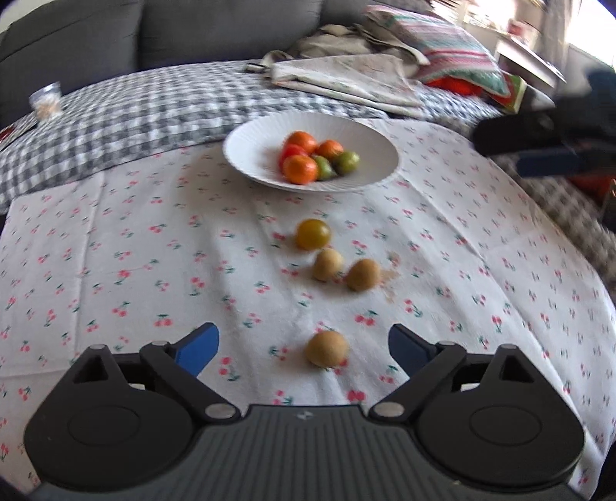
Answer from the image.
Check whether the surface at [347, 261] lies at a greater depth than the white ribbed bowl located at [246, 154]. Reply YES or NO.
NO

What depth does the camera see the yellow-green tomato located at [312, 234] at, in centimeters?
25.6 cm

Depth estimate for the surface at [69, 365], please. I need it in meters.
0.161 m

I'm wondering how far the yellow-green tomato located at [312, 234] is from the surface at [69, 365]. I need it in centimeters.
24.4 cm

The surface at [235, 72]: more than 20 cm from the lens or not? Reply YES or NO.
YES

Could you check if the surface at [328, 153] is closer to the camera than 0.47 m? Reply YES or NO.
YES

